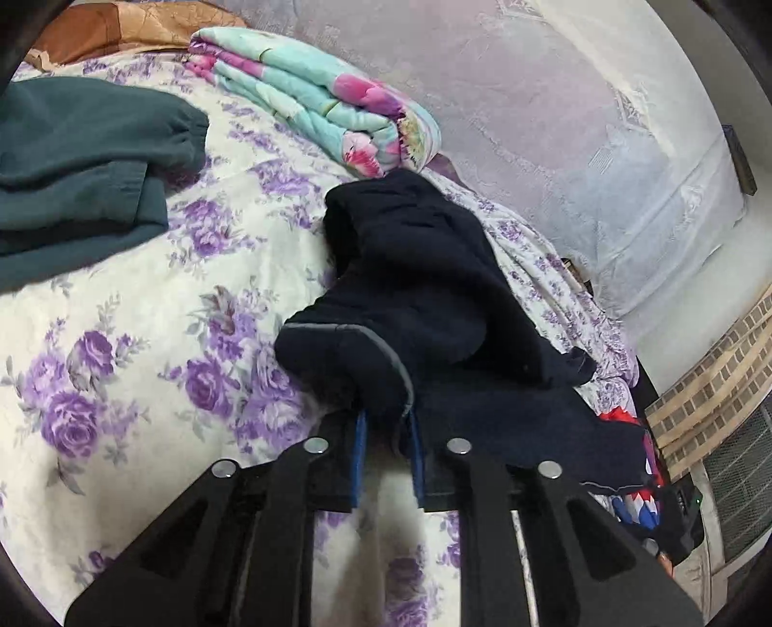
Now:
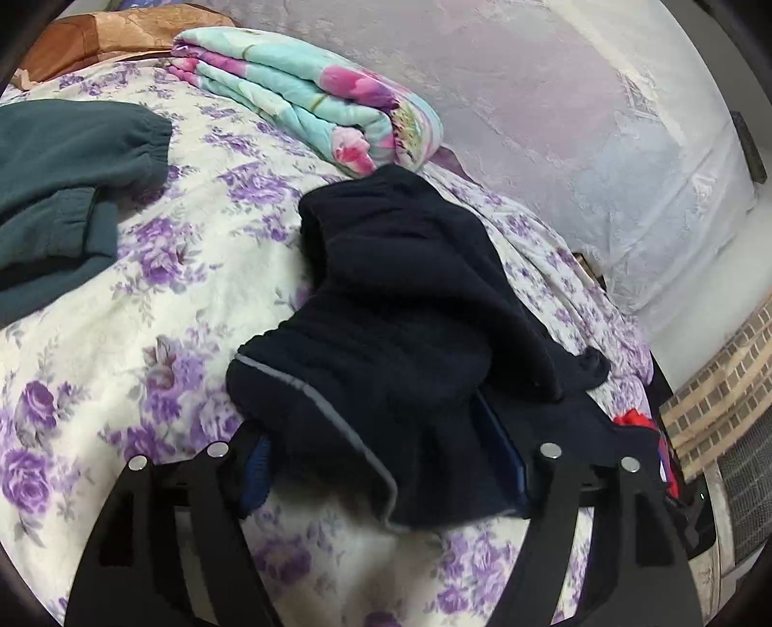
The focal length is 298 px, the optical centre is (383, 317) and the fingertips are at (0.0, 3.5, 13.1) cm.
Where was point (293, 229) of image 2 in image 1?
[316, 219]
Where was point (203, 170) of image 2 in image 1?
[233, 162]
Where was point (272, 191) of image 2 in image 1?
[297, 185]
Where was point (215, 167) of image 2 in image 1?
[243, 160]
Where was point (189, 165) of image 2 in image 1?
[221, 156]
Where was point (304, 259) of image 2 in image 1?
[327, 245]
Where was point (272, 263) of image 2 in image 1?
[302, 246]
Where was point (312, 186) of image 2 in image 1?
[331, 184]
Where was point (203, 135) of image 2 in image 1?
[228, 131]
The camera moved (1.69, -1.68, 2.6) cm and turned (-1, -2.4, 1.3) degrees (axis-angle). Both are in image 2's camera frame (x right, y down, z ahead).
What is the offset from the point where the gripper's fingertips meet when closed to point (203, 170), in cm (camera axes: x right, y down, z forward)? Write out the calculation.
Same point in image 1: (233, 162)
Lens distortion: too large to triangulate
Depth by eye ≈ 16.2 cm
Right of the camera ≈ -12.6 cm
Down from the camera ≈ -10.4 cm
Offset = (right, down, depth) - fingertips = (-12.6, -10.4, 16.2) - (0.0, 3.5, 13.1) = (-12.6, -13.9, 3.1) cm
Would the fingertips close on that exact spot? no
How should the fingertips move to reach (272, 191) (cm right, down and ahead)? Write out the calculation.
Same point in image 1: (297, 185)
Lens distortion: significant, but it mostly cancels in the depth
Corrected for the turn = (297, 185) rotated by (1, 2.4, -1.3) degrees = (307, 182)
Shift in x = 307 - 272 = 35 px
Pixels from centre = 307 - 383 = -76 px
Depth = (focal length × move right - pixels from centre × move ahead) / shift = (298 × 1.69 - (-76) × 2.6) / 35 = (503.62 - (-197.6)) / 35 = 701.22 / 35 = 20.0 cm
Right of the camera ≈ -8.4 cm
Down from the camera ≈ -9.6 cm
Offset = (right, down, depth) - fingertips = (-8.4, -9.6, 20.0) - (0.0, 3.5, 13.1) = (-8.4, -13.1, 6.9) cm
Would the fingertips close on that exact spot? no
